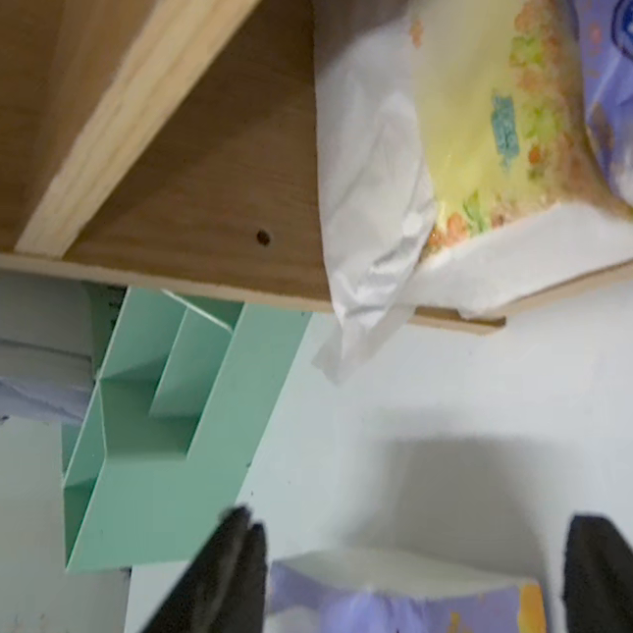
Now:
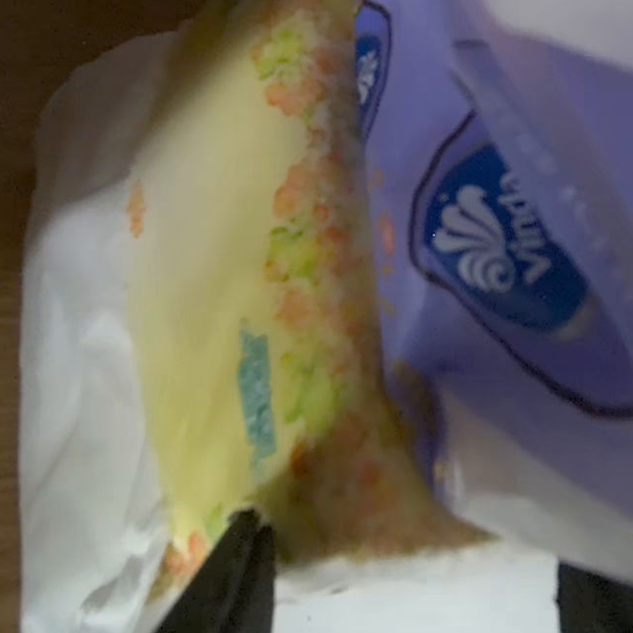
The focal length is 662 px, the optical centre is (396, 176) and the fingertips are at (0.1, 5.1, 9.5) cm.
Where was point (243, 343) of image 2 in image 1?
[495, 101]
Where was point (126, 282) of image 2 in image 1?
[410, 73]
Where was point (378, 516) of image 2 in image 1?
[580, 182]
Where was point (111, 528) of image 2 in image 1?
[391, 222]
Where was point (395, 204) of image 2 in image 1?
[601, 14]
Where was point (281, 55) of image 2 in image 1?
out of view
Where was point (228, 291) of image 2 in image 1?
[483, 74]
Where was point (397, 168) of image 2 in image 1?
out of view
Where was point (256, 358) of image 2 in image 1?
[504, 108]
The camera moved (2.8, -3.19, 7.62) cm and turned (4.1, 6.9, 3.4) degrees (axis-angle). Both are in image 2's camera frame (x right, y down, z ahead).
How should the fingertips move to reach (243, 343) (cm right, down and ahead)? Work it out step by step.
Match in image 1: (495, 101)
Lens distortion: small, but non-square pixels can throw off triangulation
Depth by eye ≈ 10.5 cm
Right of the camera ≈ -2.4 cm
Down from the camera ≈ 2.5 cm
Offset = (right, down, depth) − fingertips = (-2.4, 2.5, 10.5) − (0.1, 5.1, 9.5) = (-2.5, -2.6, 1.0) cm
Is that point where the fingertips would close? no
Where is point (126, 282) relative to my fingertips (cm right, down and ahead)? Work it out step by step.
Match in image 1: (410, 73)
Lens distortion: small
With the camera's turn undone = (410, 73) rotated by (-4.1, -6.9, -3.4) degrees = (326, 122)
Disparity in x = 326 − 126 = 200 px
Pixels from centre = 326 − 396 = -70 px
Depth = (focal length × move right − pixels from centre × move ahead) ÷ disparity = (662 × 2.8 − (-70) × 7.62) ÷ 200 = (1853.6 − (-533.4)) ÷ 200 = 2387 ÷ 200 = 11.9 cm
Right of the camera = (x − centre x) × depth ÷ focal length = (126 − 396) × 11.9 ÷ 662 = -4.9 cm
Down from the camera = (y − centre y) × depth ÷ focal length = (282 − 176) × 11.9 ÷ 662 = 1.9 cm
Offset = (right, down, depth) − fingertips = (-4.9, 1.9, 11.9) − (0.1, 5.1, 9.5) = (-5.0, -3.2, 2.4) cm
Is that point where the fingertips would close? no
